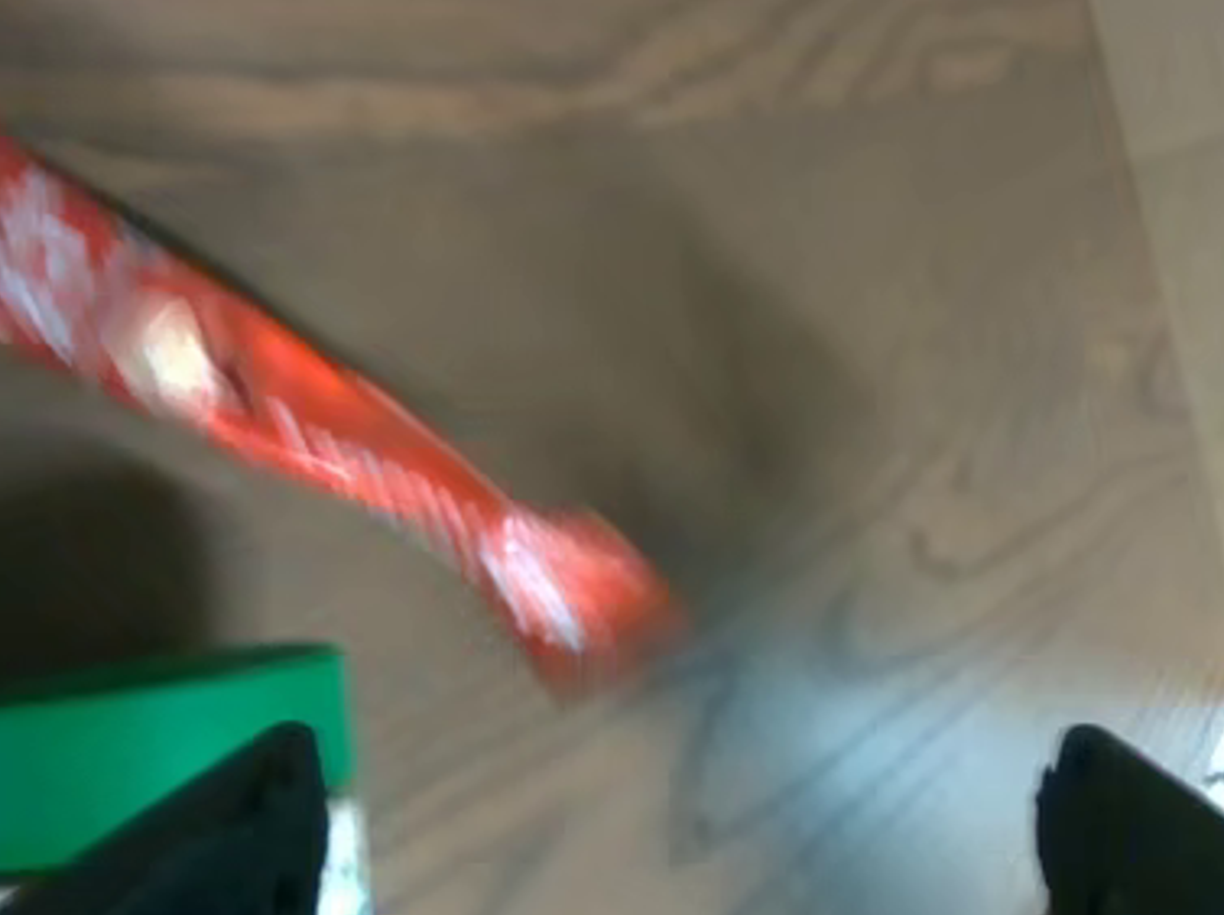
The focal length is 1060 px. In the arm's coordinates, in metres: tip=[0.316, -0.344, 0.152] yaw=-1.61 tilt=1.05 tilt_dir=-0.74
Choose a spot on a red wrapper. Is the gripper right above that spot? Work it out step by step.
Red wrapper: at (14, 261)
Spot straight below the gripper: (185, 743)
Gap right in the picture ≈ -0.019 m
Gap up in the picture ≈ 0.087 m
Picture right, in the arm's axes = (cos(yaw), sin(yaw)) = (cos(-1.61), sin(-1.61)) = (-0.039, -0.999)
Picture up, in the arm's axes = (-sin(yaw), cos(yaw)) = (0.999, -0.039)
Move = gap right × picture right + gap up × picture up = -0.019 × (-0.039, -0.999) + 0.087 × (0.999, -0.039) = (0.088, 0.016) m
New position = tip + move = (0.316, -0.344) + (0.088, 0.016) = (0.404, -0.328) m
Length of the move = √(0.088² + 0.016²) = 0.089 m
Lined up (within 0.02 m)? 0.089 ≥ 0.02, so no
